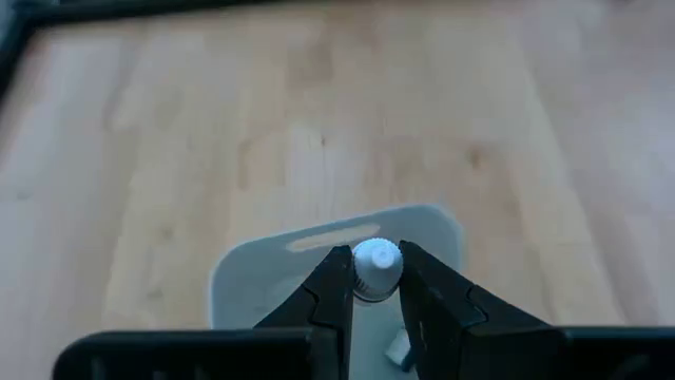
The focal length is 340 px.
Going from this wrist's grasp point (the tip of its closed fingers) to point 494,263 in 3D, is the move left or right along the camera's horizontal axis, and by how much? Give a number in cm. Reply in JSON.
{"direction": "right", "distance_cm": 10.3}

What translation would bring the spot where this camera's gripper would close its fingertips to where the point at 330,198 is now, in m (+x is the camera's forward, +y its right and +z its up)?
(0.172, -0.018, 0.015)

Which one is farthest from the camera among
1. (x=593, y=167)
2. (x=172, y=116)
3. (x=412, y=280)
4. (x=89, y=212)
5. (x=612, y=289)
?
(x=172, y=116)

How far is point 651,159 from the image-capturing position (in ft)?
0.891

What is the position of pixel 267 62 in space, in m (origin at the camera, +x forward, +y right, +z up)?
(0.350, -0.075, 0.135)

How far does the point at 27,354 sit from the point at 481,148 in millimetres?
387

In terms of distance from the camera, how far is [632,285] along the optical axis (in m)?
0.235

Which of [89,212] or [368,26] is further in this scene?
[368,26]

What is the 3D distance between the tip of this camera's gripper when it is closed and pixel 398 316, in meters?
0.144

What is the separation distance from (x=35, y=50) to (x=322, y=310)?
0.510 metres

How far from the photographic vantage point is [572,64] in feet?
1.038

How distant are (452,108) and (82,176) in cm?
34.5

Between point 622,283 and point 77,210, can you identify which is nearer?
point 622,283

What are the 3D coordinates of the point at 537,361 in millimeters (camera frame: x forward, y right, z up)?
(41, 24, -20)

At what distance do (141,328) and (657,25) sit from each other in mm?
528

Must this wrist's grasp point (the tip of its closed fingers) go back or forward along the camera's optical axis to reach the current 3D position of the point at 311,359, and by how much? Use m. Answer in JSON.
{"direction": "back", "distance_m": 0.073}

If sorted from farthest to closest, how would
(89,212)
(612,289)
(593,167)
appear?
1. (89,212)
2. (593,167)
3. (612,289)

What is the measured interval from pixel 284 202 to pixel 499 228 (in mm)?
171

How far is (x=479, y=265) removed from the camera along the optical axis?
250mm

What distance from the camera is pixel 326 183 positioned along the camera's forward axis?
0.944 ft

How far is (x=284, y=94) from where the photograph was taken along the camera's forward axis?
1.085 ft

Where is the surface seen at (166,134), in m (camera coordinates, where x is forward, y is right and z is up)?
(0.323, -0.165, 0.056)

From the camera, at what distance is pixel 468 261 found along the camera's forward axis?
25.2 cm

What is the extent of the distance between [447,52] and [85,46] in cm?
39.9

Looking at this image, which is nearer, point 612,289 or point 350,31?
point 612,289

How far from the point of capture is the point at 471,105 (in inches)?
12.09

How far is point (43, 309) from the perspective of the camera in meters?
0.264
